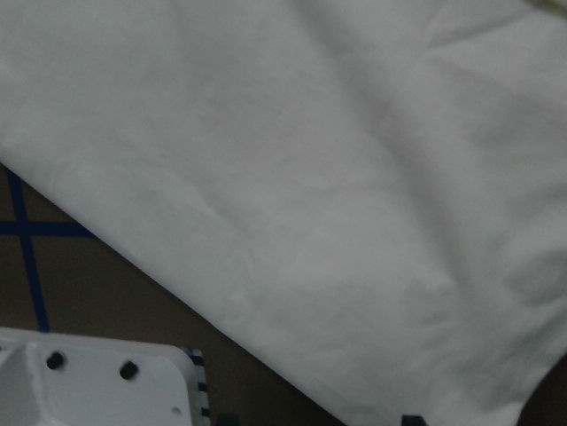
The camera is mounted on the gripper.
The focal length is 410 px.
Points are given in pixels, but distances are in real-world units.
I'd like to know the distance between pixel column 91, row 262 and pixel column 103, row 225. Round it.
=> About 5 cm.
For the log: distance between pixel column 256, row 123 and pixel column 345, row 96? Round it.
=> About 5 cm.
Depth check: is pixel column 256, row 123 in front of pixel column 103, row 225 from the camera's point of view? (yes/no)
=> Yes.
